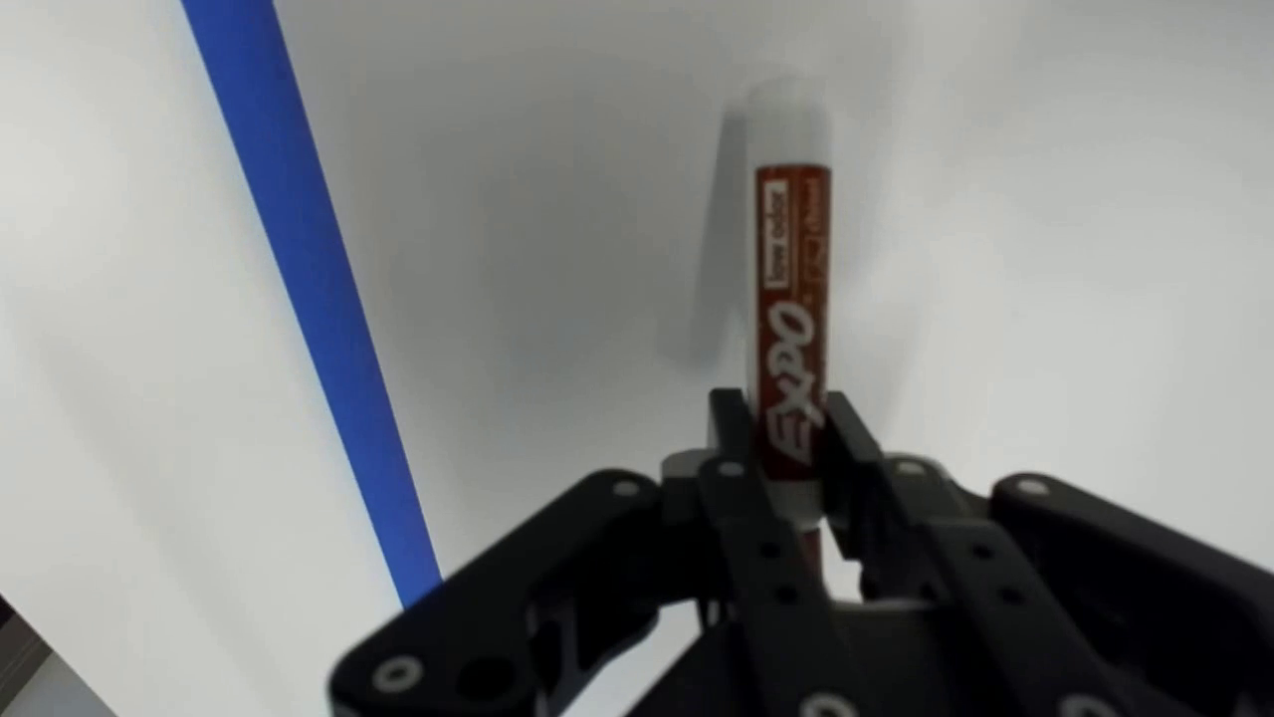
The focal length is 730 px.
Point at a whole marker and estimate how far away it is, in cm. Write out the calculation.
Position in the image: (789, 424)
Opposite edges: (750, 323), (826, 322)
Size in pixels = √((826 − 750)² + (323 − 322)²) = 76 px
Actual size ≈ 1.6 cm
Distance from the camera = focal length × actual size / size in pixels = 730 × 1.6 / 76 = 15.4 cm
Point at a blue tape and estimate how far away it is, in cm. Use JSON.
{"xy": [276, 137], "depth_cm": 19.7}
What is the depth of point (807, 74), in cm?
16.2
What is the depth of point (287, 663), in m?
0.373
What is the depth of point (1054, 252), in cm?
17.8
